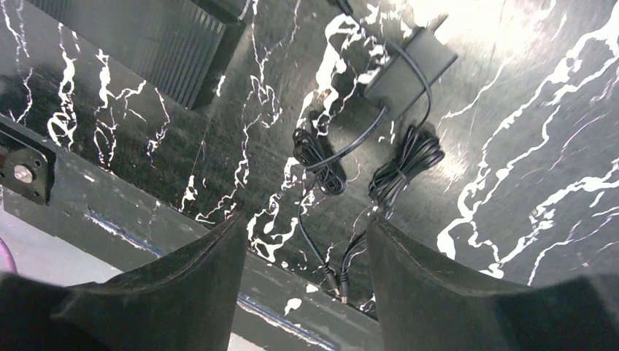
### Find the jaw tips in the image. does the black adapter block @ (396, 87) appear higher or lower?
Higher

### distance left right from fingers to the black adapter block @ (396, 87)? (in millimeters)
Right: 58 mm

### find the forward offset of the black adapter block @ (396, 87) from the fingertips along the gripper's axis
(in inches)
2.8 in

